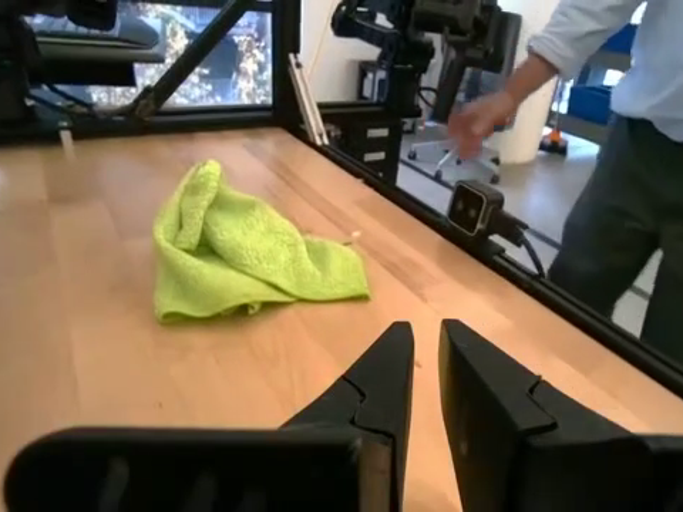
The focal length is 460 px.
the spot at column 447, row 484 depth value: 0.23 meters
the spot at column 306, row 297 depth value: 0.36 meters
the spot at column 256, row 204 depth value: 0.41 meters
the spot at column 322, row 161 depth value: 0.66 meters
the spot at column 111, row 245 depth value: 0.41 meters
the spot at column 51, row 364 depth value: 0.29 meters
